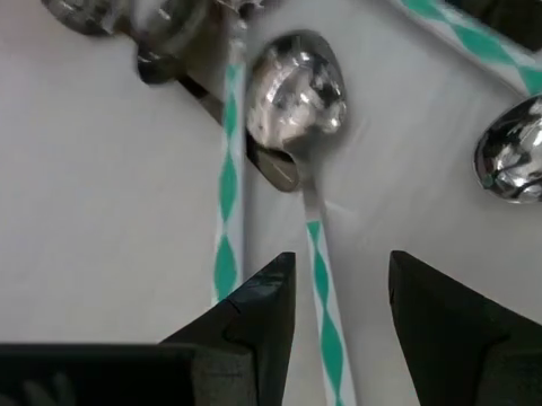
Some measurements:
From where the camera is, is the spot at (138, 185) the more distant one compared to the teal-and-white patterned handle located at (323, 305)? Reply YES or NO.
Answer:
YES.
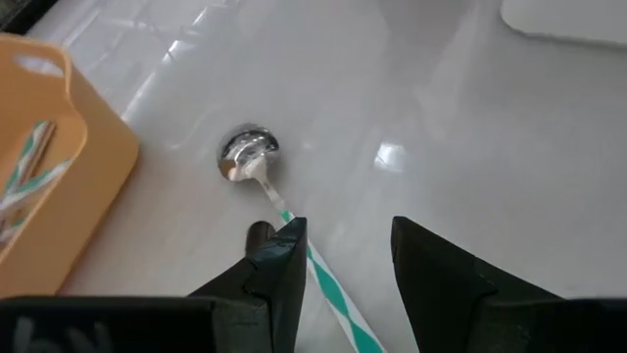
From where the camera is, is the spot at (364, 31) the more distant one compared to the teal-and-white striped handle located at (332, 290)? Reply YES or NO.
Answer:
YES.
